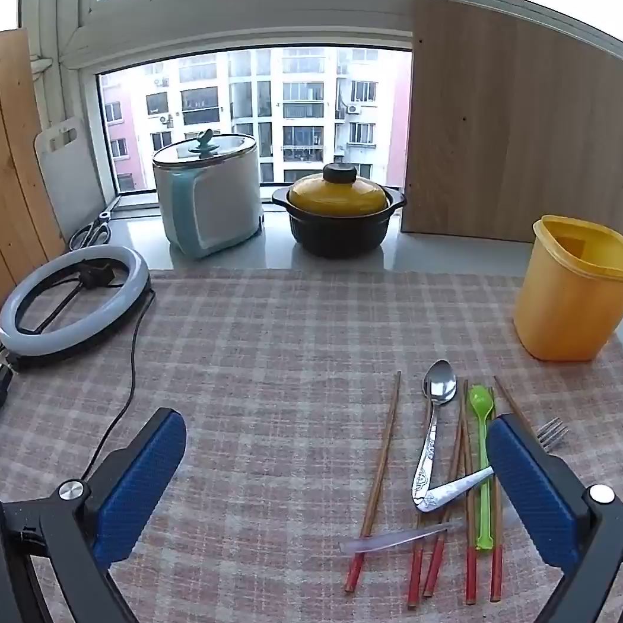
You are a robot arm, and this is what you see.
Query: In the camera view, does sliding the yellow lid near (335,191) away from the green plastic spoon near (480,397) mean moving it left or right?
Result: left
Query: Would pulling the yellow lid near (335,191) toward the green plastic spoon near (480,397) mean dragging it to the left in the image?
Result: no
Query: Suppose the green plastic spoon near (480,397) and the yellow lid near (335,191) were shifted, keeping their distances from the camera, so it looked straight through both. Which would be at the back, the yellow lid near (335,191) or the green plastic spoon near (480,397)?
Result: the yellow lid
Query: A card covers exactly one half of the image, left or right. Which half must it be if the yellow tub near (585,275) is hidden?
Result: right
